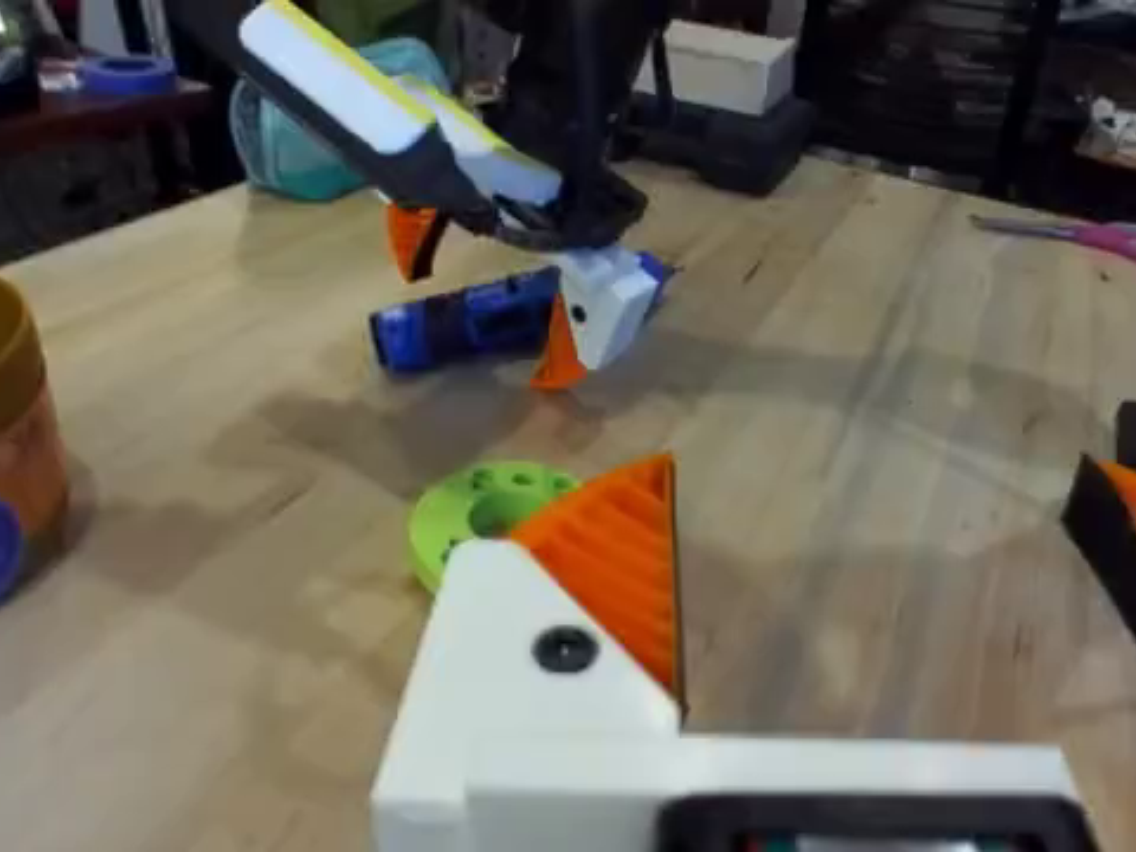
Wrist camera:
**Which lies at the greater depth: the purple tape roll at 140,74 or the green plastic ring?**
purple tape roll

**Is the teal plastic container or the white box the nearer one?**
teal plastic container

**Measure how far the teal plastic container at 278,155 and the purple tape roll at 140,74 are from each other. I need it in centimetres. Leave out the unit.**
70.3

